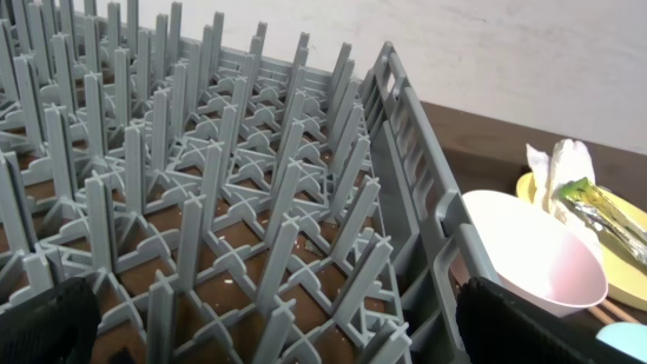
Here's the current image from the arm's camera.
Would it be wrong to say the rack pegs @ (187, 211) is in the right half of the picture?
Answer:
yes
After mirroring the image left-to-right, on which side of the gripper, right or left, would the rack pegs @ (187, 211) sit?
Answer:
right
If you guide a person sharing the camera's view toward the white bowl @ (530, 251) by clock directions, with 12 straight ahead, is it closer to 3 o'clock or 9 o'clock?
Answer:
3 o'clock
